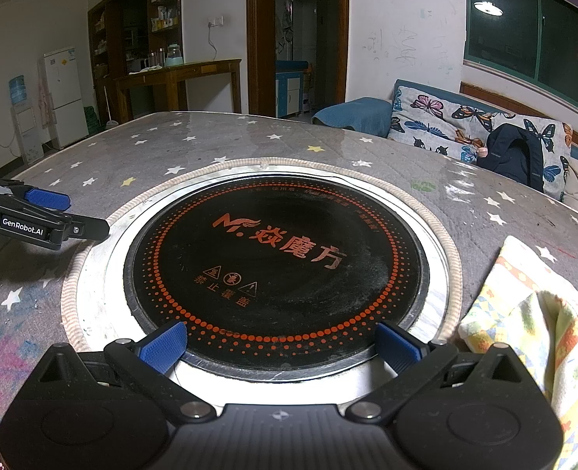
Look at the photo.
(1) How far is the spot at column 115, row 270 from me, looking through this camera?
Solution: 7.0 inches
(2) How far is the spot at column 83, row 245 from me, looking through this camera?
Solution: 7.7 inches
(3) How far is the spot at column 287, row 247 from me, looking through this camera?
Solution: 8.1 inches
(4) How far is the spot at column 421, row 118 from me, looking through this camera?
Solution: 52.9 inches
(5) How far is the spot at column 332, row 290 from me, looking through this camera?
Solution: 6.8 inches
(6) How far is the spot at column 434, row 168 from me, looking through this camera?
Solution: 13.4 inches
